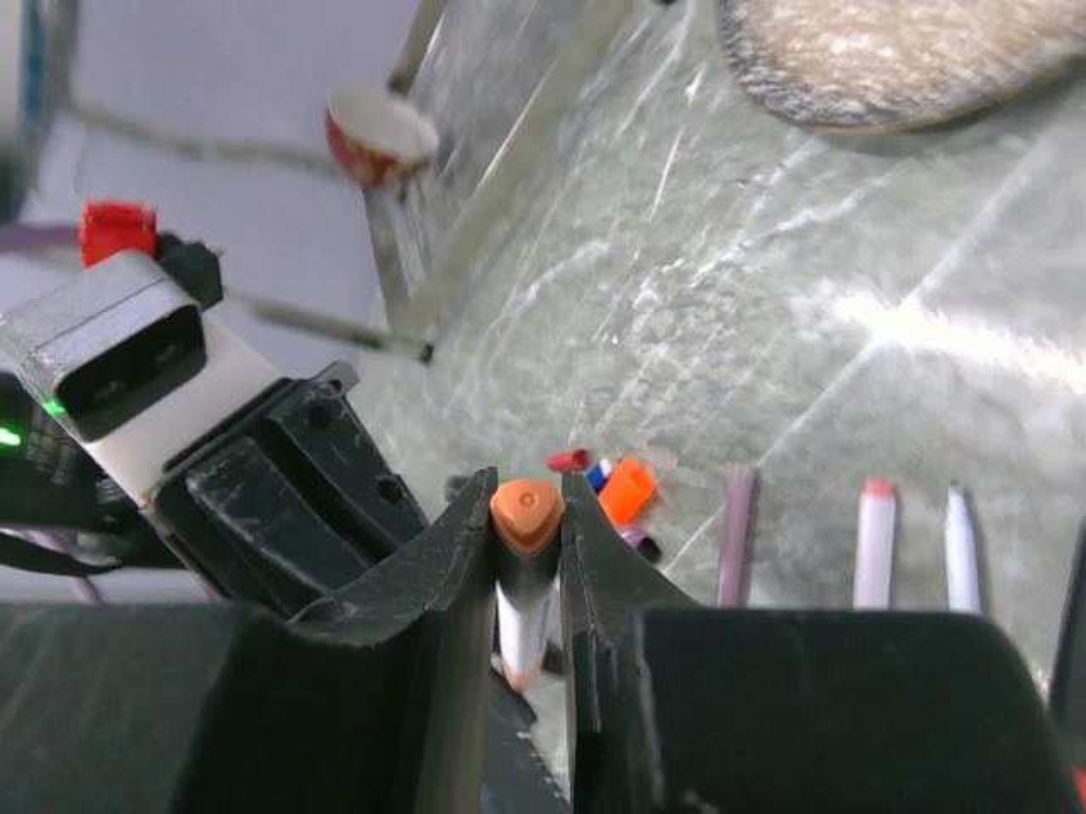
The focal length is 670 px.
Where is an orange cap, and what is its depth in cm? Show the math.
Pixel: (632, 487)
Endpoints: (609, 479), (642, 506)
Apparent size = √((642 - 609)² + (506 - 479)²) = 43 px
Physical size ≈ 2.4 cm
Depth = focal length × physical size / apparent size = 670 × 2.4 / 43 = 37.4 cm
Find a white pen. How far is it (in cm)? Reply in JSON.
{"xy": [959, 541], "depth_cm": 23.4}
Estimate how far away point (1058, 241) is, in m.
0.229
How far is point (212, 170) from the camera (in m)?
0.749
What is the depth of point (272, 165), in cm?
77.2
